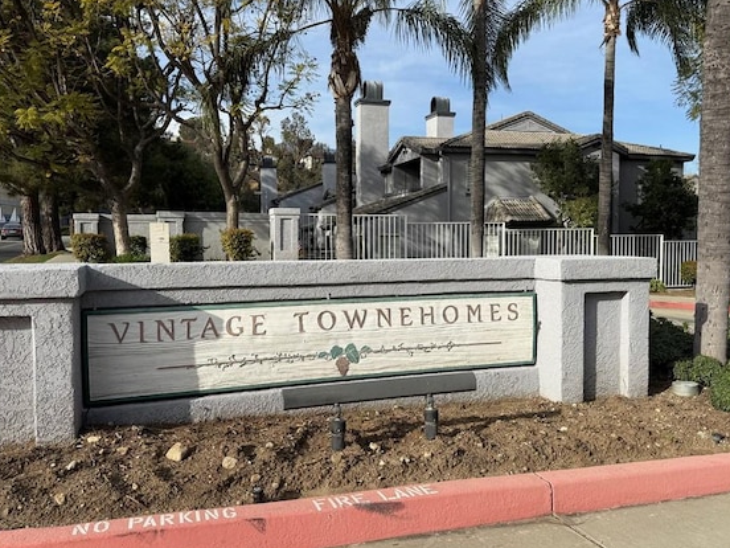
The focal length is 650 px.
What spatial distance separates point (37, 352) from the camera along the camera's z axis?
13.3ft

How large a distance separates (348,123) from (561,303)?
8.72 m

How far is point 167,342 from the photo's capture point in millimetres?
4630

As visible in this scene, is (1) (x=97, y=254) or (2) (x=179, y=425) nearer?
(2) (x=179, y=425)

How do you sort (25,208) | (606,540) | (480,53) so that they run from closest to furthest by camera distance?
(606,540) → (480,53) → (25,208)

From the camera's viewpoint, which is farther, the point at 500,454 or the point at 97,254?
the point at 97,254

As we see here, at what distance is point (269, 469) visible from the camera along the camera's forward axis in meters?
4.00

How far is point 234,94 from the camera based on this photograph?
56.9 ft

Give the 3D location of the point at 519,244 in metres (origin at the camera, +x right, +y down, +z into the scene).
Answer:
(4.72, -0.91, 19.97)

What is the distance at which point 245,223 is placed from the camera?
22.7 meters

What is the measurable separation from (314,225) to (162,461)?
15457 millimetres

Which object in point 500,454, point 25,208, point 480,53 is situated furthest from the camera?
point 25,208

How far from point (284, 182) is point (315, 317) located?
58.7 m

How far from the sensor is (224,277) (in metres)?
4.73

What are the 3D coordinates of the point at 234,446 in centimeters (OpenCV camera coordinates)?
(-84, 111, 422)

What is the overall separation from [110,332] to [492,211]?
18.8 meters

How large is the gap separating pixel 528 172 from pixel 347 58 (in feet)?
39.1

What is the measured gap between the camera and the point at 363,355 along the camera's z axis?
16.8 feet

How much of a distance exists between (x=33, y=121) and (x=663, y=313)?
1508 cm

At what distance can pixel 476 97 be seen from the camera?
14692mm

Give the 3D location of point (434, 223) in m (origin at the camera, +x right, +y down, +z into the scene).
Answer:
(2.06, -1.51, 19.34)

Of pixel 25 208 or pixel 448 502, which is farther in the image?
pixel 25 208

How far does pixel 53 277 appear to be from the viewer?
401cm
